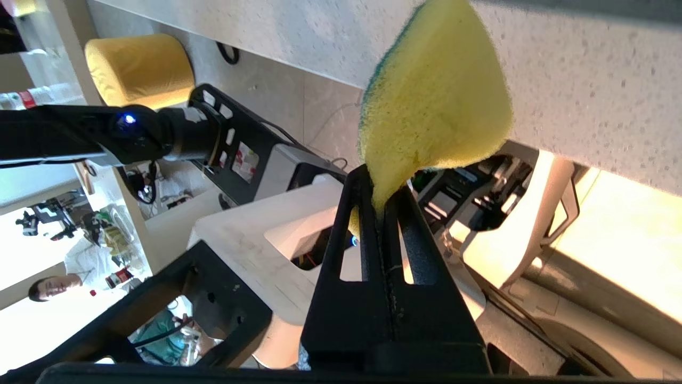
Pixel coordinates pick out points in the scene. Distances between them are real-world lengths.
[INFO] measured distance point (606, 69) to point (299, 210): 0.29 metres.
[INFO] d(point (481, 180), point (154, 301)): 0.93 metres.
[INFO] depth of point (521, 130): 0.29 metres.
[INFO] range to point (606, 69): 0.23 metres.
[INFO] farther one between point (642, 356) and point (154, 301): Point (642, 356).
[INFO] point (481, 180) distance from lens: 1.01 metres.
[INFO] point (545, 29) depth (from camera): 0.25 metres.
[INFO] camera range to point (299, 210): 0.39 metres.
